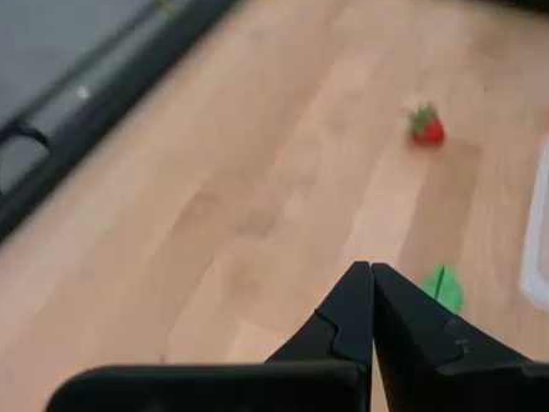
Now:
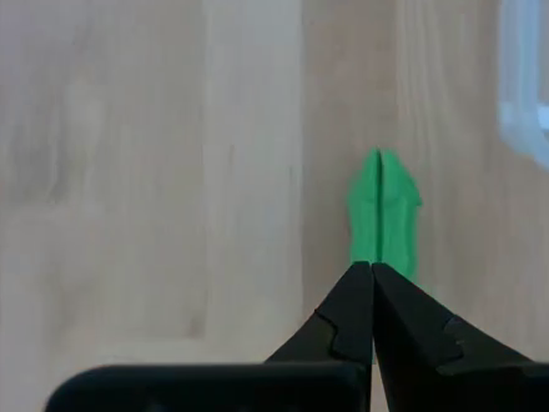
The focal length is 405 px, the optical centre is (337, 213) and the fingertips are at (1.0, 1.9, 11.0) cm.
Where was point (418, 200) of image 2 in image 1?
[461, 301]
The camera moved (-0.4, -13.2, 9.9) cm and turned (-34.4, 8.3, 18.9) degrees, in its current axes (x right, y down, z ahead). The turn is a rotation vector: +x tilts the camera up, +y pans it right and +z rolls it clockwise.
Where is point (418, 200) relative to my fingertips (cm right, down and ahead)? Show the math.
Match in image 1: (461, 301)
Lens distortion: small
With the camera's turn undone = (461, 301) rotated by (34.4, -8.3, -18.9) degrees = (386, 15)
Parallax in y = 15 - 200 = -185 px
Pixels from centre = 15 - 213 = -198 px
Depth = (focal length * move down - pixels from centre * move ahead) / parallax = (405 * (-13.2) - (-198) * 9.9) / (-185) = (-5346 - (-1960.2)) / (-185) = -3385.8 / (-185) = 18.3 cm
Right of the camera = (x - centre x) * depth / focal length = (418 - 337) * 18.3 / 405 = 3.7 cm
Down from the camera = (y - centre y) * depth / focal length = (200 - 213) * 18.3 / 405 = -0.6 cm
Offset = (right, down, depth) - fingertips = (3.7, -0.6, 18.3) - (1.0, 1.9, 11.0) = (2.7, -2.5, 7.3) cm
Between the fingers? no
